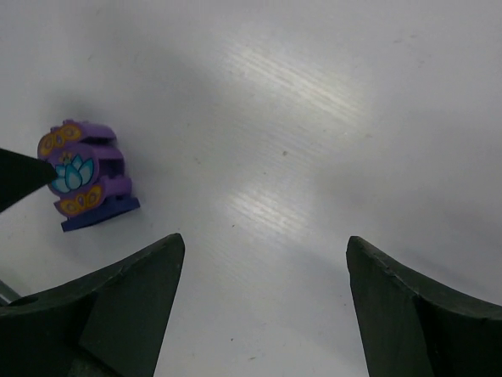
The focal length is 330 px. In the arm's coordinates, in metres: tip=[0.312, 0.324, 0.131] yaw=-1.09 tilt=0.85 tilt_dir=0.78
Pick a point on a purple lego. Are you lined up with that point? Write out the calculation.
Purple lego: pixel (92, 187)
Spot straight below the gripper: (317, 215)
Offset right in the image ≈ -0.185 m
Offset up in the image ≈ 0.021 m
Image right, in the arm's axes = (cos(yaw), sin(yaw)) = (cos(-1.09), sin(-1.09)) = (0.462, -0.887)
Image up, in the arm's axes = (-sin(yaw), cos(yaw)) = (0.887, 0.462)
Move = offset right × image right + offset up × image up = -0.185 × (0.462, -0.887) + 0.021 × (0.887, 0.462) = (-0.067, 0.174) m
Target = tip + move = (0.312, 0.324) + (-0.067, 0.174) = (0.245, 0.498) m
Distance to move = √((-0.067)² + 0.174²) = 0.186 m
Lined up (within 0.02 m)? 0.186 ≥ 0.02, so no
